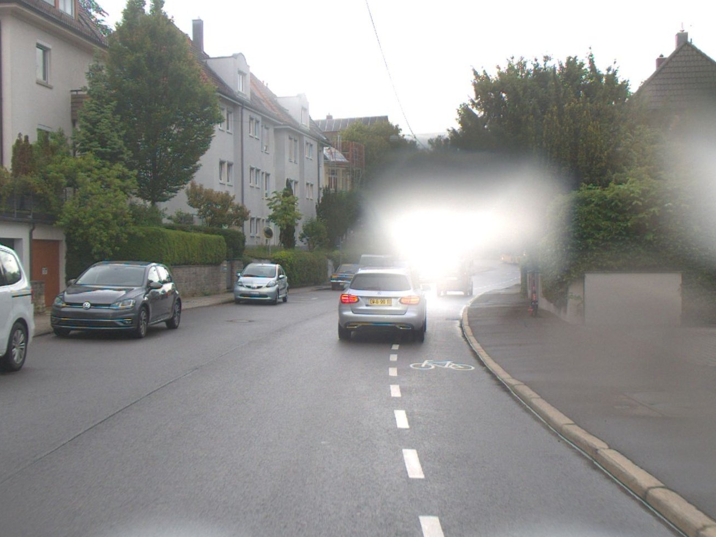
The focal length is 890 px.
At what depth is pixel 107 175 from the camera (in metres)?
31.0

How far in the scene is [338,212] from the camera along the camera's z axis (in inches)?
2460

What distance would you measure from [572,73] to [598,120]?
3.13 meters

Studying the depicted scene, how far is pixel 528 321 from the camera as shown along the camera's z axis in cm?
2248

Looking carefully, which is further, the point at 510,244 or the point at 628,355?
the point at 510,244

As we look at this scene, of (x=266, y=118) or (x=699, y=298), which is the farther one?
(x=266, y=118)

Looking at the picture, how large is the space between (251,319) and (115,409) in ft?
47.4

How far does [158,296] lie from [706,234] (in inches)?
507

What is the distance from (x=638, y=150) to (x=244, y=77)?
1158 inches

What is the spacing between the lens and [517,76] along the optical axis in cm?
2898

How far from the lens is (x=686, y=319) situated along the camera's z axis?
20.8 meters

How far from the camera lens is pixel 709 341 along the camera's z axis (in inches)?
631

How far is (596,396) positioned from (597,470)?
294cm

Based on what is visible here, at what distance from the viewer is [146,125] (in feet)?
110

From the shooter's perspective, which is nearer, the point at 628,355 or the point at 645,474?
the point at 645,474

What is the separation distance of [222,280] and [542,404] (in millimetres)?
30259

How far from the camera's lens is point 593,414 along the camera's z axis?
8.57 metres

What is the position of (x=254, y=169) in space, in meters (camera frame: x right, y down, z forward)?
(-6.16, -5.65, 52.90)

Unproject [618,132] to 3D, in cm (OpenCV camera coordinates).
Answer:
(910, -452, 3112)

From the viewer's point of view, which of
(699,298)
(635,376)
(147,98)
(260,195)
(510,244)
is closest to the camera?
(635,376)

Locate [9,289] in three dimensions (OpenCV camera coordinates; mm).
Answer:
(-4579, 257, 11648)

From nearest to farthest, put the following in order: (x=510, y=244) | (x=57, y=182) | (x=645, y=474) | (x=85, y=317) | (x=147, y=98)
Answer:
1. (x=645, y=474)
2. (x=85, y=317)
3. (x=57, y=182)
4. (x=147, y=98)
5. (x=510, y=244)

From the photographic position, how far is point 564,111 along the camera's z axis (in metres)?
29.9
